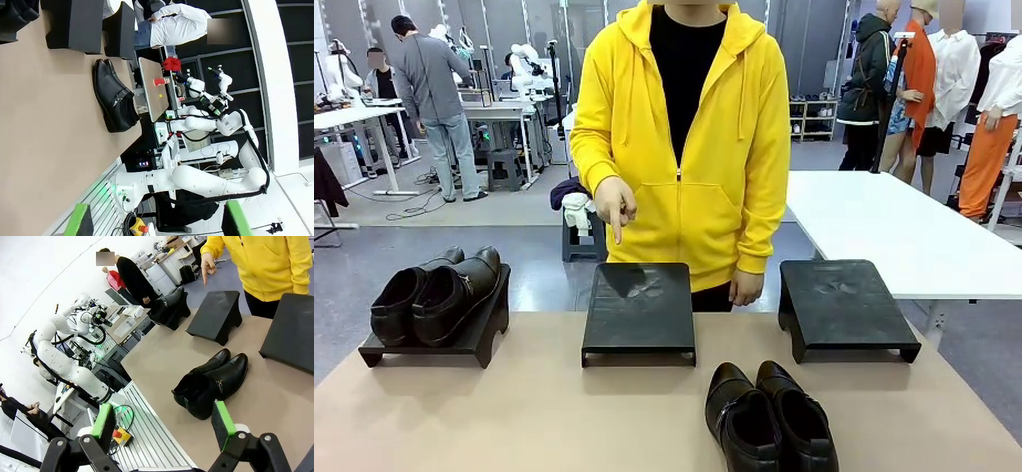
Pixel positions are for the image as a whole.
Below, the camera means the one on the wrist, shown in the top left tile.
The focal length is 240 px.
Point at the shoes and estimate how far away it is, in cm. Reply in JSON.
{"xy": [112, 96], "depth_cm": 80.1}
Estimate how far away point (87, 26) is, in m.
0.610
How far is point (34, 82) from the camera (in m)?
0.478
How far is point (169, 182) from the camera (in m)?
1.109
